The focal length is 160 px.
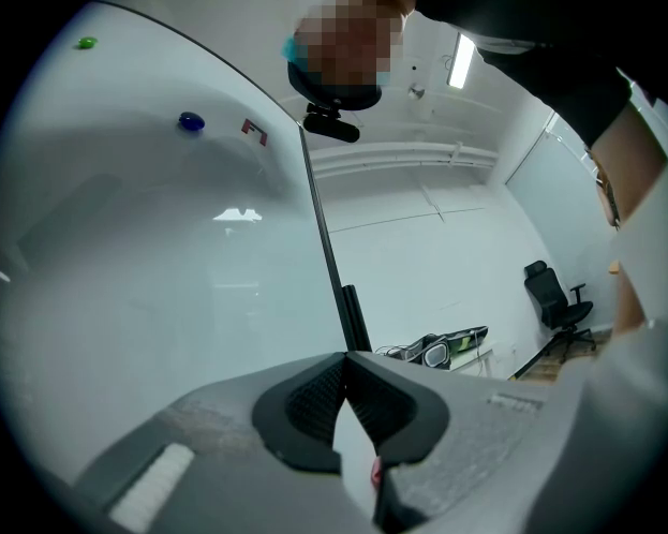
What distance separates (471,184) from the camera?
1942mm

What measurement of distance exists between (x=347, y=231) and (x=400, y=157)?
42.10 inches

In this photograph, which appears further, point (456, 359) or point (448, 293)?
point (448, 293)

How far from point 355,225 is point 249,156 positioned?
1678 mm

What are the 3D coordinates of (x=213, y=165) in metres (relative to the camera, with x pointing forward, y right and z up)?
(0.126, -0.119, 0.101)

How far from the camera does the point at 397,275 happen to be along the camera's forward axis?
151.6cm

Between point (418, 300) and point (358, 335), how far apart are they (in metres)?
1.453

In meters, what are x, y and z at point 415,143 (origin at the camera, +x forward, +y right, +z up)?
(1.427, 0.885, 1.379)

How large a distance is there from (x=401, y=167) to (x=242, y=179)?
8.910 ft

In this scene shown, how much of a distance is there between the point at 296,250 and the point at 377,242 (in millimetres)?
1578

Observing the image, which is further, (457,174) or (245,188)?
(457,174)

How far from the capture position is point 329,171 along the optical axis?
64.98 inches

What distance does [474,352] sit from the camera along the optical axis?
73.3cm

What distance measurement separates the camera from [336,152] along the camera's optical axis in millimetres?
1461

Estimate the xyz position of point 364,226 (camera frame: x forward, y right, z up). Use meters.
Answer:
(1.766, 0.333, 0.451)

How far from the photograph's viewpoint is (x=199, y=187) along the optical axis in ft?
0.362

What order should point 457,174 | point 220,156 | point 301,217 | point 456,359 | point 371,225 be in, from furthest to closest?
point 457,174 > point 371,225 > point 456,359 > point 301,217 > point 220,156

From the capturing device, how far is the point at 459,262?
1.494 meters

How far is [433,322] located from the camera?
1.315 meters

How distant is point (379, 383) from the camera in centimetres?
6.9

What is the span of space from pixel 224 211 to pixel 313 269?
120 millimetres

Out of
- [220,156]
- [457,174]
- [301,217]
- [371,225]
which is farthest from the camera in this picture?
[457,174]

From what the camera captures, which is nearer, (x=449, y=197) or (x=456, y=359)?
(x=456, y=359)
